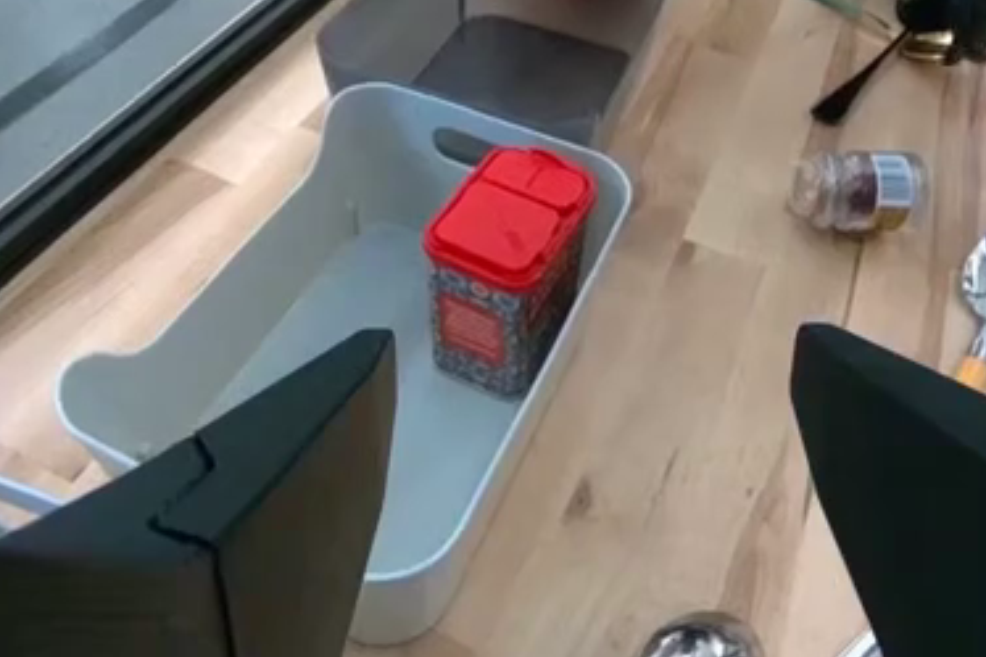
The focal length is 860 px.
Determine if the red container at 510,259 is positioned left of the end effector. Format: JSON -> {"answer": true}
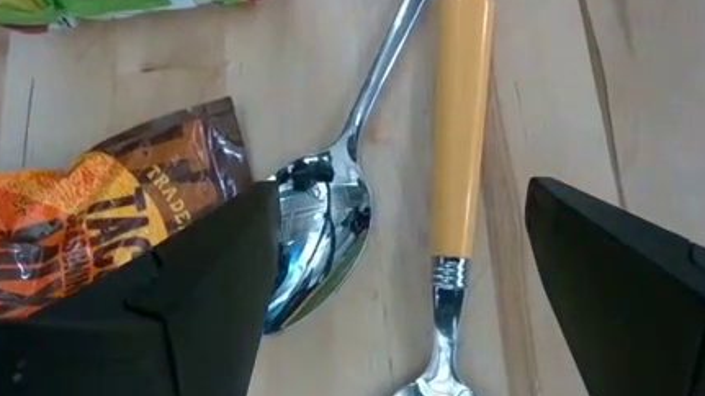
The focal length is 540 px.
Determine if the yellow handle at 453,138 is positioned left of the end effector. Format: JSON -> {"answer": false}
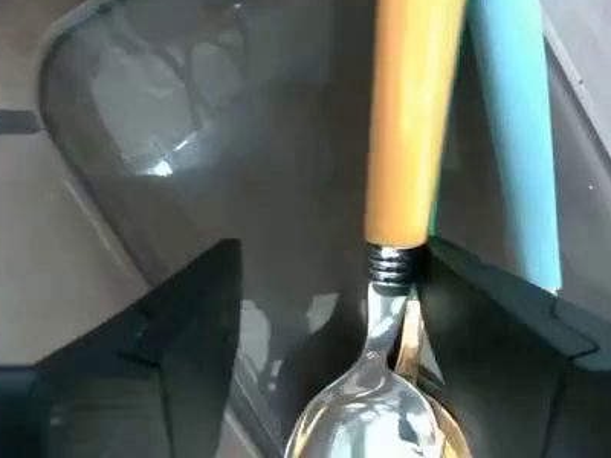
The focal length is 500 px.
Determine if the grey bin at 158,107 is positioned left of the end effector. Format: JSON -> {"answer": true}
